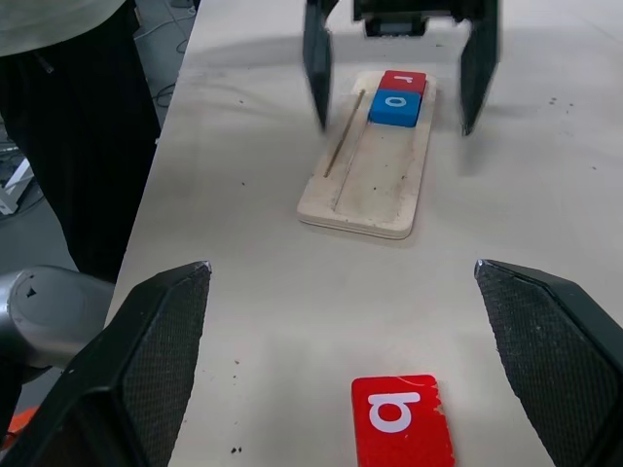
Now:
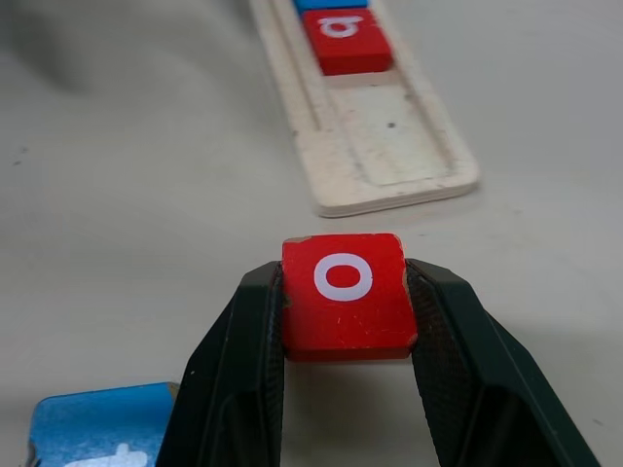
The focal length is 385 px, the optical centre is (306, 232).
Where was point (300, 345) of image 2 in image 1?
on the gripper
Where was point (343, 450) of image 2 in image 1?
out of view
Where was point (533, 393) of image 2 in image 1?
on the gripper
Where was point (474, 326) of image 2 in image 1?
on the gripper
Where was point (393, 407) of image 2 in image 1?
out of view
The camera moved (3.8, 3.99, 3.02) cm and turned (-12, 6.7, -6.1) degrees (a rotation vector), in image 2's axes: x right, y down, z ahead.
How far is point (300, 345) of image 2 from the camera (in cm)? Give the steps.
Same point in image 1: it moves with the camera, so can't triangulate
Depth by eye ≈ 8.3 cm
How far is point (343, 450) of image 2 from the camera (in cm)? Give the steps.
Same point in image 1: out of view, so can't triangulate
Depth by eye ≈ 8.4 cm
